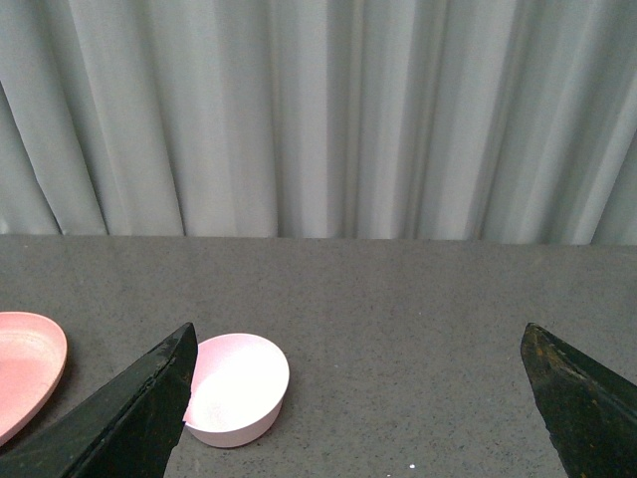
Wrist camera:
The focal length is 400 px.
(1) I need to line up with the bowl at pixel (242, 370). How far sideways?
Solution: left 9.7 centimeters
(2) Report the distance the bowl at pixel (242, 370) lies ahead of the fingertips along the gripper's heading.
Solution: ~24.6 centimeters
